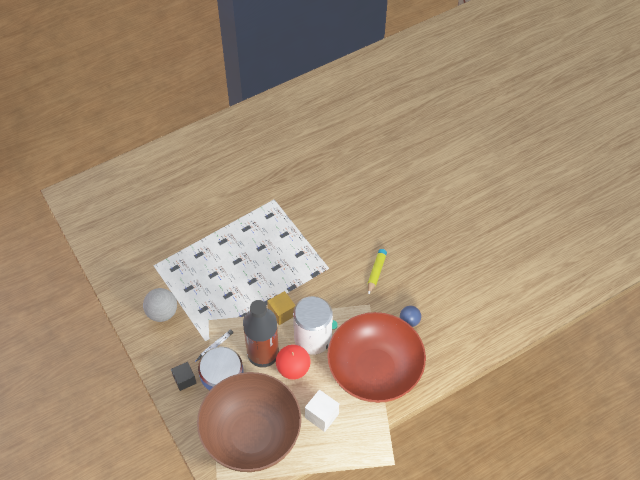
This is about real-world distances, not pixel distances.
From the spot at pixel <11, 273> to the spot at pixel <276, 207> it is 1.3 m.
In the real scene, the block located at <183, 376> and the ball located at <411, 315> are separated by 0.5 m, point to point.
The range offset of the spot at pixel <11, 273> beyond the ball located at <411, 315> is 1.2 m.
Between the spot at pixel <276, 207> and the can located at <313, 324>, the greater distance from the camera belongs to the spot at pixel <276, 207>.
